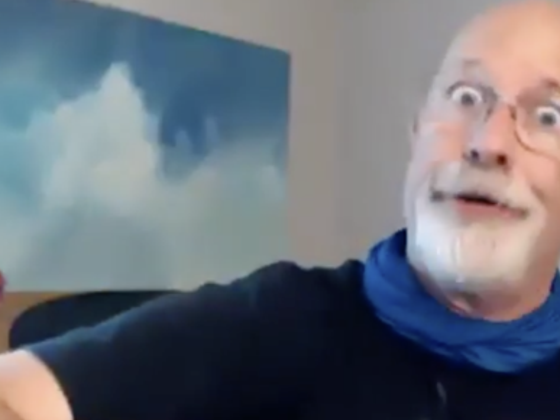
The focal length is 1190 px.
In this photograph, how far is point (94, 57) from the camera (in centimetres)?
176

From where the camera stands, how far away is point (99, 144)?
5.75 feet

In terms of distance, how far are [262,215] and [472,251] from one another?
3.16 feet

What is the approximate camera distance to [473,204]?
3.57ft

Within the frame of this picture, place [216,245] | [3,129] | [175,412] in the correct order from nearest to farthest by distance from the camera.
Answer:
[175,412] < [3,129] < [216,245]

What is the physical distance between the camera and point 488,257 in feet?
3.49

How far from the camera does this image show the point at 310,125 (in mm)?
2145

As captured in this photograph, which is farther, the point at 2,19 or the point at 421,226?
the point at 2,19

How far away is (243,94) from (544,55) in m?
0.92

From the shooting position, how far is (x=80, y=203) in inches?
68.1

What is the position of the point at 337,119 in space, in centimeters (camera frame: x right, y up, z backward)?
(11, 17, -220)

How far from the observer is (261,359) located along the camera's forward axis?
103 cm

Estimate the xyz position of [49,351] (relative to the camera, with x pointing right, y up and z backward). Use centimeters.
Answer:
(-18, -11, -95)

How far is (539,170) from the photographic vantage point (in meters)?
1.10

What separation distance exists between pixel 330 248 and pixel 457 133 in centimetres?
106

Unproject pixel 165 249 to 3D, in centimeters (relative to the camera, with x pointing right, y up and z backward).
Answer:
(-17, -6, -185)

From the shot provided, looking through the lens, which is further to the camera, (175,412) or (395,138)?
(395,138)

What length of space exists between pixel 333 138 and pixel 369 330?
1.12m

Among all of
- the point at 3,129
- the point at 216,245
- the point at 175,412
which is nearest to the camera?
the point at 175,412

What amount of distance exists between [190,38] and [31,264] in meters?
0.46

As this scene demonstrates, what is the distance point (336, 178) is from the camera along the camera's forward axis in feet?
7.20

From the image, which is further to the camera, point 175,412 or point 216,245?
point 216,245

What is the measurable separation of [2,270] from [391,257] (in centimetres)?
68
